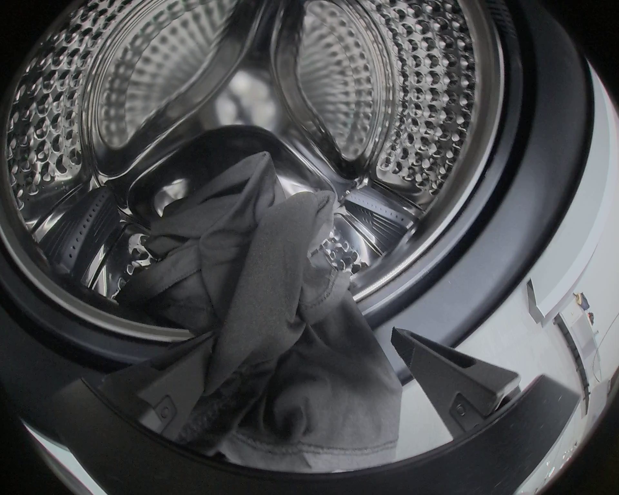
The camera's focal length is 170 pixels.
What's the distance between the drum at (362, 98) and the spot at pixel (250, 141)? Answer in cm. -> ~23 centimetres
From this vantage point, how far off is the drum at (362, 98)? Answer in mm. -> ~237 millimetres
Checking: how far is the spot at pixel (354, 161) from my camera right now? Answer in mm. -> ~299 millimetres
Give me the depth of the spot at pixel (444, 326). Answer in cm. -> ~9 centimetres
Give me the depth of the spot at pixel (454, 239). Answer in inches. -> ~4 inches
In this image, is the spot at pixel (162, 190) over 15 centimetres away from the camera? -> yes
